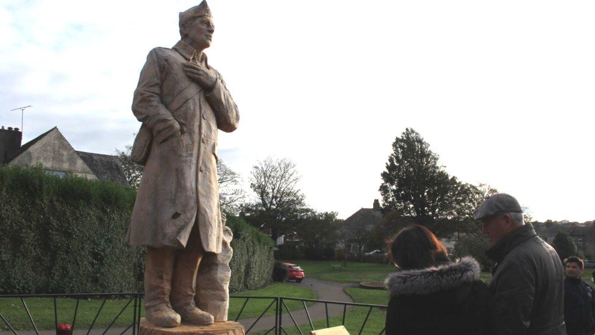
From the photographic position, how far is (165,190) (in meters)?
4.85

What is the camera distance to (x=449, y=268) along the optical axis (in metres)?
3.23

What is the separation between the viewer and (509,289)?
3443 millimetres

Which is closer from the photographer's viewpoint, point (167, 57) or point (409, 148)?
point (167, 57)

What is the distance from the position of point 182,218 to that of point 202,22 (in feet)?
6.23

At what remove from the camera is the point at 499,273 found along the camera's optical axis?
3576 millimetres

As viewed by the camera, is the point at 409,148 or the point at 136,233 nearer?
the point at 136,233

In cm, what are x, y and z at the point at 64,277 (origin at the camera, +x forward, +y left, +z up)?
(1831, 747, -353)

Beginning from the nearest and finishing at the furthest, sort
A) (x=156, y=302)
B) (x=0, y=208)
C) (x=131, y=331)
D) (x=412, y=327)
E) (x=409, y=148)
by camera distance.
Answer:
1. (x=412, y=327)
2. (x=156, y=302)
3. (x=131, y=331)
4. (x=0, y=208)
5. (x=409, y=148)

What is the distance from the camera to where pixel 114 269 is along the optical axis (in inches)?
774

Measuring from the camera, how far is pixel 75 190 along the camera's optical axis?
19.1 m

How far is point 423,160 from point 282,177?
55.3 feet

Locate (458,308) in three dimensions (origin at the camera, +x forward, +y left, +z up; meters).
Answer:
(3.22, -0.91, -0.79)

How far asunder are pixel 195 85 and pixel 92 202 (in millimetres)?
15491

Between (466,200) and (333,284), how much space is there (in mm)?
31366

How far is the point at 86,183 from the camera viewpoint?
19.5 meters

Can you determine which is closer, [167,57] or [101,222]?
[167,57]

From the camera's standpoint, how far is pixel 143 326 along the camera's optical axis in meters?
4.65

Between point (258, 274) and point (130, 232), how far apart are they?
27.7m

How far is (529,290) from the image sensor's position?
3.45 metres

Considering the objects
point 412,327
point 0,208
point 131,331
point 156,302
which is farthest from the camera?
point 0,208

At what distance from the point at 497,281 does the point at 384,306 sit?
3168mm

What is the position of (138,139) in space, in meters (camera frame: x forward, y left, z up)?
(5.13, 1.43, 0.25)
